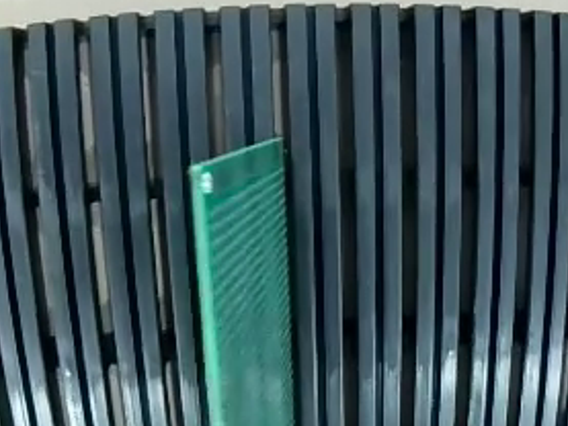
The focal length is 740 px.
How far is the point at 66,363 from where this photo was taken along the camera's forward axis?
184 mm

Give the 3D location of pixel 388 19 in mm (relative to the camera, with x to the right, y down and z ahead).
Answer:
(25, -48, 174)

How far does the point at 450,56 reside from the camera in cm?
17.6

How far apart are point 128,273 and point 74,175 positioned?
2.9cm

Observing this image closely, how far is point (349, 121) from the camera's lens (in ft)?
0.596

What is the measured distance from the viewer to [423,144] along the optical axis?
0.588ft

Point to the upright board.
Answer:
[247,355]

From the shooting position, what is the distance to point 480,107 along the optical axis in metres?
0.179

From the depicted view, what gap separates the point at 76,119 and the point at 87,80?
1.1cm

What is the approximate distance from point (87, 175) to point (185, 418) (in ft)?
0.226

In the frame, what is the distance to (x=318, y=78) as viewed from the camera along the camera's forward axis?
6.92 inches

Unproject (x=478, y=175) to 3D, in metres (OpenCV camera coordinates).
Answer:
(0.049, -0.010, 0.182)

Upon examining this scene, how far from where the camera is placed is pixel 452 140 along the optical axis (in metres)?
0.179

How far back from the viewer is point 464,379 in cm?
19.3

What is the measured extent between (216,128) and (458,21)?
65 mm
